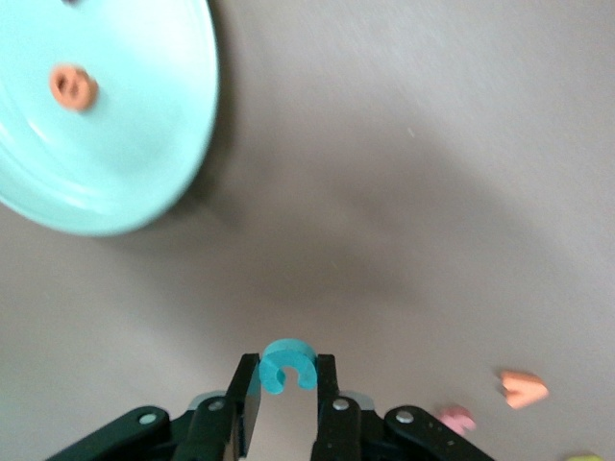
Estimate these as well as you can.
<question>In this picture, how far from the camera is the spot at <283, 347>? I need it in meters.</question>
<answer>0.149 meters</answer>
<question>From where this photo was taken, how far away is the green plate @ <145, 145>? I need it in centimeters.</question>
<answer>22.5 centimeters</answer>
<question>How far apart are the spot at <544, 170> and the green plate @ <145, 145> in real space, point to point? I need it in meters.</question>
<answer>0.226 meters</answer>
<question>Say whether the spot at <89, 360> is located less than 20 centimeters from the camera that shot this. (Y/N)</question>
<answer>N</answer>
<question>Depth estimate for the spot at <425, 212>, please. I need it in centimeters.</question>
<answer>21.3 centimeters</answer>
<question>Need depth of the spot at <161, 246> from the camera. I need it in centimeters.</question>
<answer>25.7 centimeters</answer>
